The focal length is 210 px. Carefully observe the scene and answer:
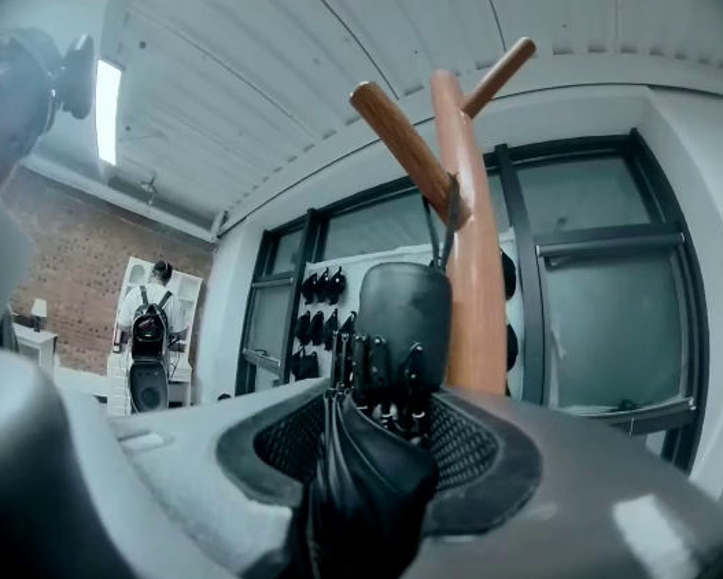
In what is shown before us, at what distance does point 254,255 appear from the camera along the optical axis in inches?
92.75

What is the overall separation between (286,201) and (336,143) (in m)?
0.748

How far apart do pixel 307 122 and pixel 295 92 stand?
0.847 feet

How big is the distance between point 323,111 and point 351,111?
0.205 metres

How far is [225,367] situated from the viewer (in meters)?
2.029

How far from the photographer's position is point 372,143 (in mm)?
1198

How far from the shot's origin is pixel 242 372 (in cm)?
211.2

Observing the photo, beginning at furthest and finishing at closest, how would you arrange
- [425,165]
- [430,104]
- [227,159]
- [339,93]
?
[227,159], [339,93], [430,104], [425,165]

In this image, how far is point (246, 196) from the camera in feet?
7.332

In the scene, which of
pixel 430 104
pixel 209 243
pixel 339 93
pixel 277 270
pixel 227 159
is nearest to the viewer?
pixel 430 104

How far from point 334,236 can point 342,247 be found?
0.185 meters

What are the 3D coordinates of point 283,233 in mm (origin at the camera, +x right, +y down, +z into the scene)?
(-978, -682, 2457)

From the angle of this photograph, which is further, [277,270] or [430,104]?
[277,270]

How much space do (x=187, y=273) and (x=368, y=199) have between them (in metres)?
2.719

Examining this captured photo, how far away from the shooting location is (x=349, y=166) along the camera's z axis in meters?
1.334

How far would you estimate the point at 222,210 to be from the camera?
2540 millimetres

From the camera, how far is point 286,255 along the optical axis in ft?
7.685

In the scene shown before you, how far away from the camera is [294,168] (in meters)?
1.662

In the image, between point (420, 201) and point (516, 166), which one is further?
point (420, 201)

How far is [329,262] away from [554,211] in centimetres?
159.9

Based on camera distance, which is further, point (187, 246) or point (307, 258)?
point (187, 246)

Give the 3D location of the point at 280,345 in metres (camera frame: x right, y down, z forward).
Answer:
(-0.749, 0.516, 1.847)

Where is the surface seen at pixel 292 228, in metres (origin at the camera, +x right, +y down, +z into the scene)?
(-0.802, -0.701, 2.299)
